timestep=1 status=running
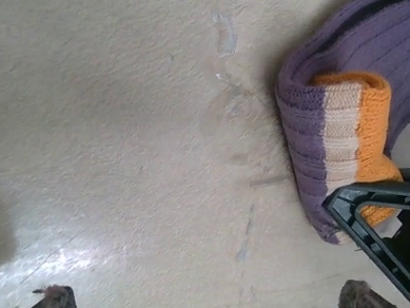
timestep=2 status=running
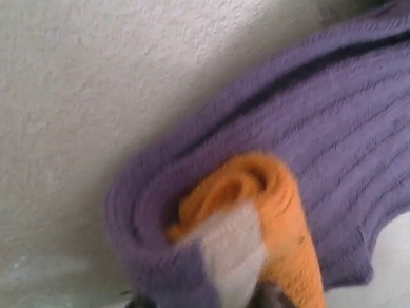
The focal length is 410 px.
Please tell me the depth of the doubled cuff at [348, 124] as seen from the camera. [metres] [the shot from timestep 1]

0.149

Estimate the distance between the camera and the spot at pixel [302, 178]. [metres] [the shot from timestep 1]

0.172

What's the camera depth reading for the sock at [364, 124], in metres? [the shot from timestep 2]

0.111

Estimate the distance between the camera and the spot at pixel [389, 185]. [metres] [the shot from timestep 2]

0.131

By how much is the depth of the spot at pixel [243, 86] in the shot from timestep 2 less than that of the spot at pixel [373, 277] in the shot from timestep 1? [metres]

0.183

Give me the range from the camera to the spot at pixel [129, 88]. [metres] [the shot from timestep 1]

0.116

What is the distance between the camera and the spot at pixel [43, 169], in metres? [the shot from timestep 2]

0.078

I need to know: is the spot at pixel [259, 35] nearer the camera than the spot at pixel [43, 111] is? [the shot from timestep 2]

Nope.

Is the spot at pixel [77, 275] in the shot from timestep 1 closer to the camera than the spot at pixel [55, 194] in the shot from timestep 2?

Nope.

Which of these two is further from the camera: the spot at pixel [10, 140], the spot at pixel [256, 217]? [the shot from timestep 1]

spot at pixel [256, 217]

